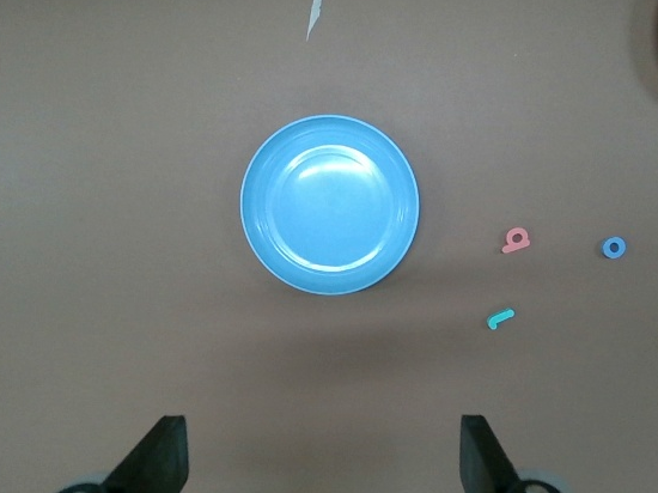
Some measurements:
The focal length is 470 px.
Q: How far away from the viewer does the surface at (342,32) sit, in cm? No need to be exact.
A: Approx. 51cm.
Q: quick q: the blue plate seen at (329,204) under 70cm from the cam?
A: Yep.
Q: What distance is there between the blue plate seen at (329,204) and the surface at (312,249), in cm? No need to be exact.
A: Approx. 6cm.
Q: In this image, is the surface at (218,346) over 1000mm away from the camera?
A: Nope.
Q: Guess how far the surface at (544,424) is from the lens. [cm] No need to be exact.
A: Approx. 55cm.
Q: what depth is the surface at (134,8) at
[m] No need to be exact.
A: Approx. 0.53m.
